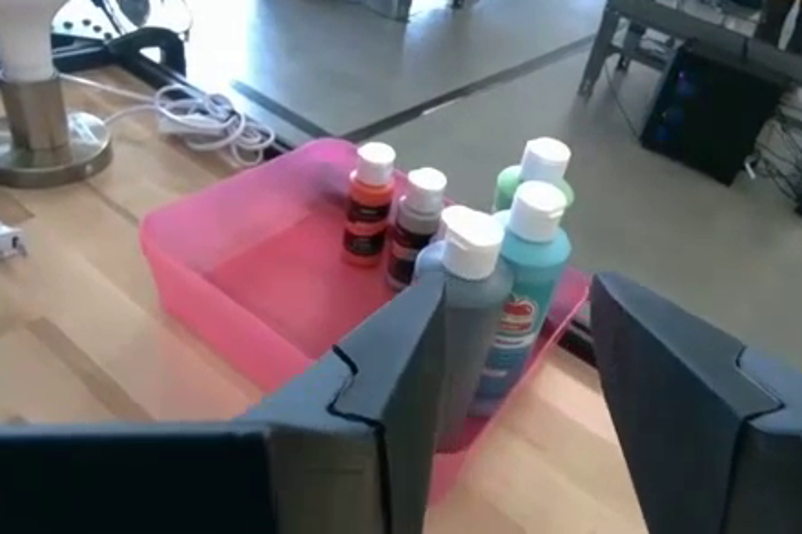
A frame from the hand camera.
Q: Suppose a fan blew on the white cap near x=538, y=203 from the side that faces the centre of the picture. Which way would it get pushed, left or right?
A: Right
Q: Which side of the bottle near x=538, y=248 do I nudge, left or right, so it ends up closer to the middle of the image?
A: Right
